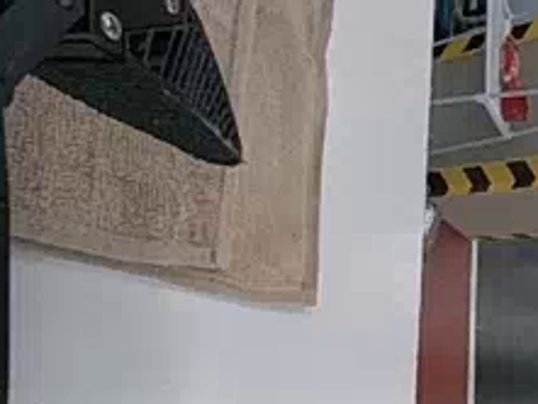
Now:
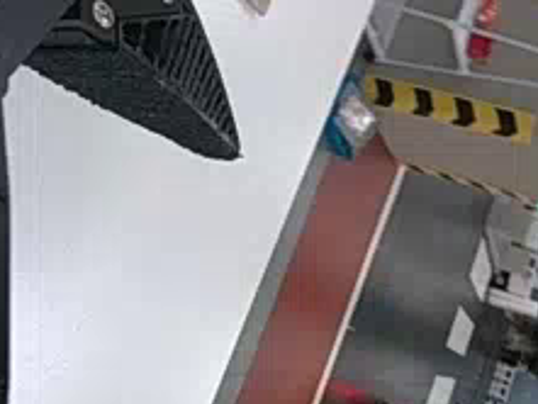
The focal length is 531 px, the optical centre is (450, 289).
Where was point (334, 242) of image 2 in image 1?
[435, 340]
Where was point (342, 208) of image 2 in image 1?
[431, 305]
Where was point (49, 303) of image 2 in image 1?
out of view
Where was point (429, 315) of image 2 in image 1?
out of view
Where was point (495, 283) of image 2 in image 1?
out of view
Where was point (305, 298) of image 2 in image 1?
out of view
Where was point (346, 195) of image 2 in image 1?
[432, 291]
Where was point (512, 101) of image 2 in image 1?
out of view
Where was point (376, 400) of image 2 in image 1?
out of view
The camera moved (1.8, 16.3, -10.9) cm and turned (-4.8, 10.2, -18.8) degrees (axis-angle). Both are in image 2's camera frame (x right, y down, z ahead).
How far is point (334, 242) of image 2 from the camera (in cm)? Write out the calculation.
Same point in image 1: (435, 340)
Lens distortion: small
Without the rotation = (435, 340) rotated by (4.8, -10.2, 18.8) degrees = (332, 273)
Shift in y = 273 - 242 = 31 px
Pixels from centre = 273 - 289 = -16 px
Depth = (focal length * move down - pixels from centre * move ahead) / shift = (531 * 16.3 - (-16) * (-10.9)) / 31 = (8655.3 - 174.4) / 31 = 8480.9 / 31 = 273.6 cm
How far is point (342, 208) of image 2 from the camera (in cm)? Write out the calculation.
Same point in image 1: (431, 305)
Lens distortion: small
Without the rotation = (431, 305) rotated by (4.8, -10.2, 18.8) degrees = (339, 238)
Shift in y = 238 - 208 = 30 px
Pixels from centre = 238 - 289 = -51 px
Depth = (focal length * move down - pixels from centre * move ahead) / shift = (531 * 16.3 - (-51) * (-10.9)) / 30 = (8655.3 - 555.9) / 30 = 8099.4 / 30 = 270.0 cm
